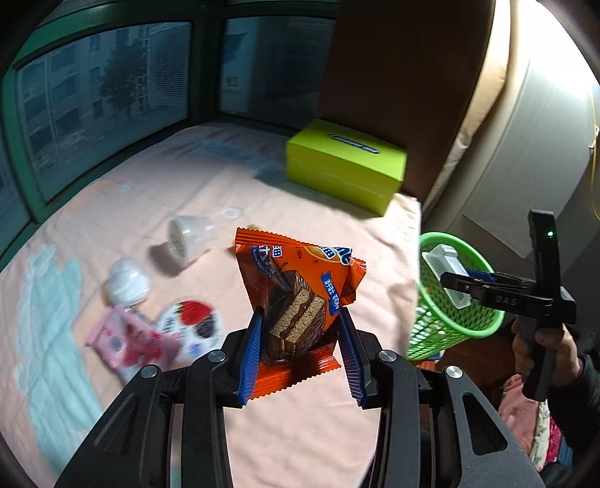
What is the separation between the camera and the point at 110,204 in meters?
0.338

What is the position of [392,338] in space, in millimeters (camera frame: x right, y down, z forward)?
(113, 101, 252)

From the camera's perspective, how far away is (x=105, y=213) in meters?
0.320

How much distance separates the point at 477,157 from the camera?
567 millimetres

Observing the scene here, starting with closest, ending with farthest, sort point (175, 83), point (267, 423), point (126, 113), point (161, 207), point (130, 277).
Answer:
point (267, 423), point (130, 277), point (161, 207), point (126, 113), point (175, 83)

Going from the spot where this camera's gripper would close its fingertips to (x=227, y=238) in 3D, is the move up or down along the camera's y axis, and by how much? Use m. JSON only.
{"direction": "up", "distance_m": 0.060}

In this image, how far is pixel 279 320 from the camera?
10.9cm

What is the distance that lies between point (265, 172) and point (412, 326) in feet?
1.287

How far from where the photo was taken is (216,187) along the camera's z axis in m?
0.402

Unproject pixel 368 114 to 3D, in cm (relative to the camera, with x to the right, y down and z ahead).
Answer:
(14.5, -29.4, 40.4)

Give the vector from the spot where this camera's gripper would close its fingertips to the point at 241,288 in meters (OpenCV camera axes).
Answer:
(-0.070, 0.006, 0.143)

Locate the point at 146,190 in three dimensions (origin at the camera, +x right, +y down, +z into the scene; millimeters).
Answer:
(-304, -129, 375)

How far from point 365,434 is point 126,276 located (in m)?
0.321

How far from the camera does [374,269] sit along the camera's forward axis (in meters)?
0.320

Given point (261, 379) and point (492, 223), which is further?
point (492, 223)

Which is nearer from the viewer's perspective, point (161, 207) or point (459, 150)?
point (161, 207)

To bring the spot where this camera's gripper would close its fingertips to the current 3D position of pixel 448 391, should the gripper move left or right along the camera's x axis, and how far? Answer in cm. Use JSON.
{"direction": "right", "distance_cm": 4.9}

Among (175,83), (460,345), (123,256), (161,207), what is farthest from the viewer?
(460,345)

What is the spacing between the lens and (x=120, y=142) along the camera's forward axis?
449 millimetres

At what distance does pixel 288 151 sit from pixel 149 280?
31.4 centimetres

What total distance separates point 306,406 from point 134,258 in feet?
0.968

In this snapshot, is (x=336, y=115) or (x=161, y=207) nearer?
(x=161, y=207)

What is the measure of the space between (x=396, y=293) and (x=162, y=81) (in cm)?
81.2

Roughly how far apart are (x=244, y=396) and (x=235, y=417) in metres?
0.156

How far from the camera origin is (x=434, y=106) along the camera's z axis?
327mm

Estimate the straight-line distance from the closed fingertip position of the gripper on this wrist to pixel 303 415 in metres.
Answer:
0.132

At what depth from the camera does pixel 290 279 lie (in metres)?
0.107
